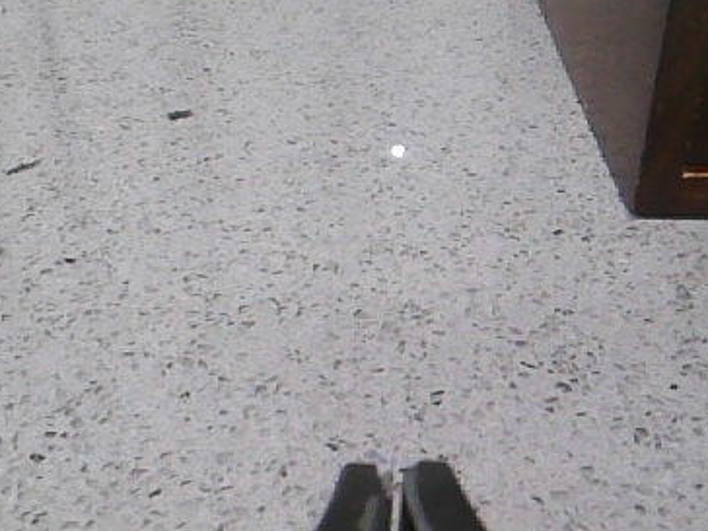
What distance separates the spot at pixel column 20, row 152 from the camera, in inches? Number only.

11.5

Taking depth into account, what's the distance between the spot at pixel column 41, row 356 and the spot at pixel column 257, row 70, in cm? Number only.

16.0

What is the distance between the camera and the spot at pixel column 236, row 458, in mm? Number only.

188

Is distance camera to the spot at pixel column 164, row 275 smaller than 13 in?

yes

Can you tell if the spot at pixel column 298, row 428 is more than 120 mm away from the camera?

yes

